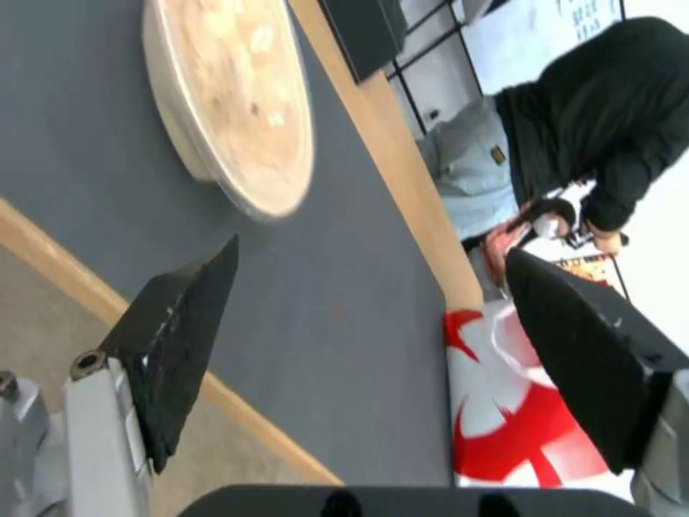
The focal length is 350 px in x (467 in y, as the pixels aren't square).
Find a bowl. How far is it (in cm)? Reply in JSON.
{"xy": [237, 101], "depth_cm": 30.3}
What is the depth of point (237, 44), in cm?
30.2
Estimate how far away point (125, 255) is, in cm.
22.7
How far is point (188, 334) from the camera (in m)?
0.097
